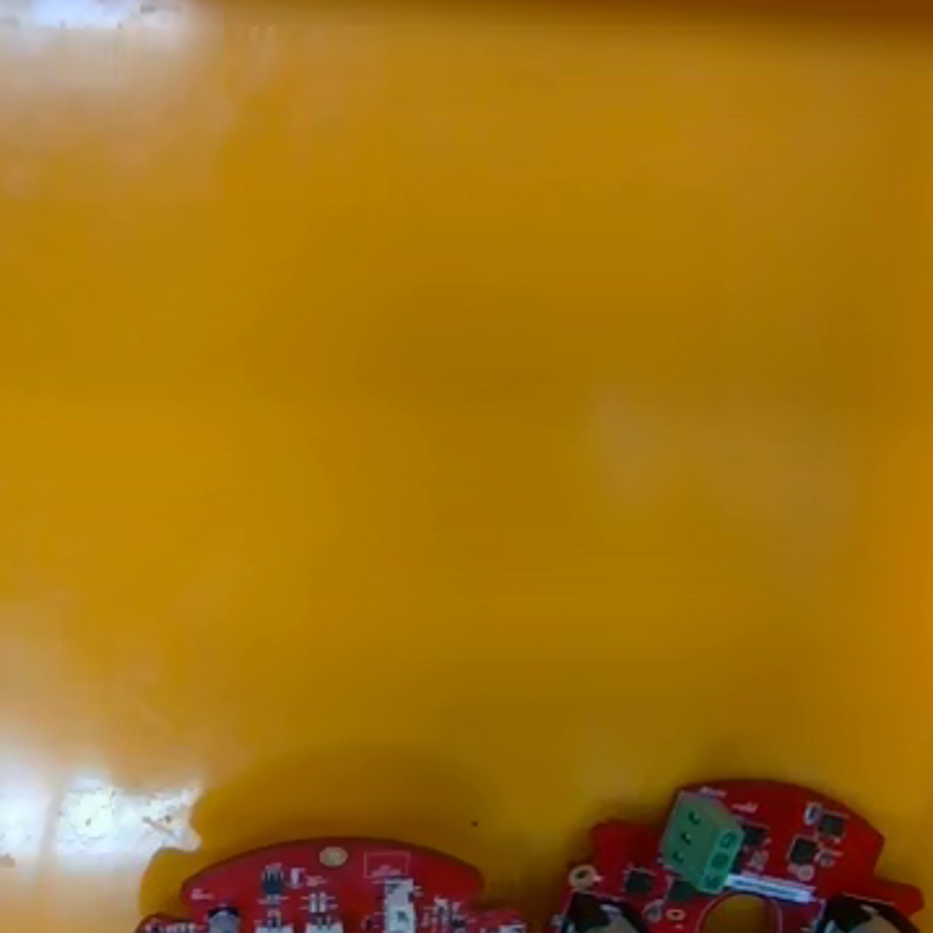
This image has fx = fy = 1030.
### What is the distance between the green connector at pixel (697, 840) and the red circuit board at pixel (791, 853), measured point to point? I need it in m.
0.030m

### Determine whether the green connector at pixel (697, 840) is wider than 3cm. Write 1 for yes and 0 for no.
0

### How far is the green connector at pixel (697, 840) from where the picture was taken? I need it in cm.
22.0cm

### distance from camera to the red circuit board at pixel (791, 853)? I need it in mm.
233mm

